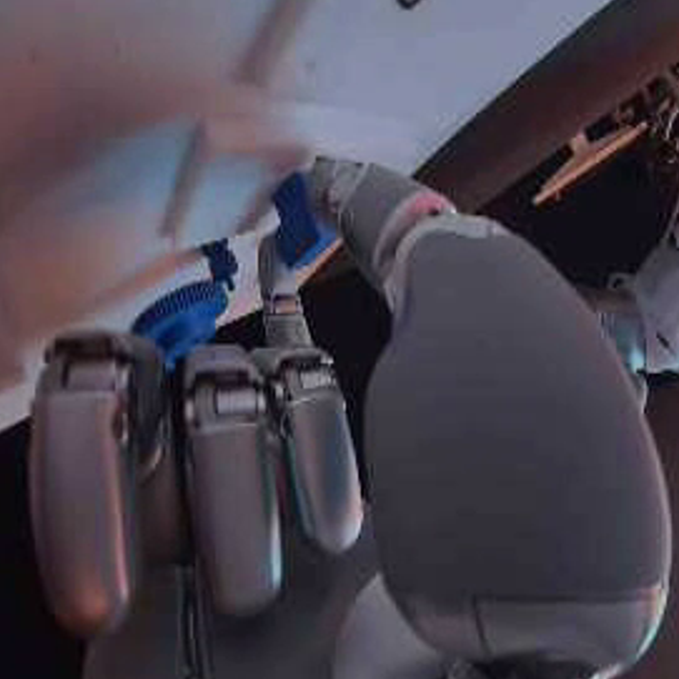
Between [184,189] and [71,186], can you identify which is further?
[184,189]

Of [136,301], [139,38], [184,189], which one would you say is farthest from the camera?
[136,301]

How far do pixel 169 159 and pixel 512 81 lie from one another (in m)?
0.182

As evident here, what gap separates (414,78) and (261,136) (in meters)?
0.060

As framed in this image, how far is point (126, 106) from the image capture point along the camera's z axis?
63 millimetres

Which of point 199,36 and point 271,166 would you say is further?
point 271,166

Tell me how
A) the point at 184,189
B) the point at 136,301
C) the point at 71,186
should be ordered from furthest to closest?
the point at 136,301, the point at 184,189, the point at 71,186

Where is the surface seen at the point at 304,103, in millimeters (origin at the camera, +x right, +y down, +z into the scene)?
(-12, -58, 96)

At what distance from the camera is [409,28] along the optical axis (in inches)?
3.24

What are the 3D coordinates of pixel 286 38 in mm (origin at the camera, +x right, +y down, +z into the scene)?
(-13, -57, 68)

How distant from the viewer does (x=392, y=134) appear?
0.480ft

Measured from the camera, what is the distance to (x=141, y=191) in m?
0.093

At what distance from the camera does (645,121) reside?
84.9 cm

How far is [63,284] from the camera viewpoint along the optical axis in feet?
0.348

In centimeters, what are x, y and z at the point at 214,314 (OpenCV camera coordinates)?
(-7.5, -1.1, 19.6)

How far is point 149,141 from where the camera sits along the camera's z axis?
7.8 cm

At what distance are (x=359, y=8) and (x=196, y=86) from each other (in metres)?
0.043

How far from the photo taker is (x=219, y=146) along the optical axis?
3.65 inches

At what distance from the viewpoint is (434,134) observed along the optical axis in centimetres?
17.5

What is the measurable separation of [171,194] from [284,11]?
6.3cm

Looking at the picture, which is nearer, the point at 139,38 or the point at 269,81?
the point at 139,38

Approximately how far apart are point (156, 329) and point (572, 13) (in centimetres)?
25.0

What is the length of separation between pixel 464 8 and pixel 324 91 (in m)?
0.050
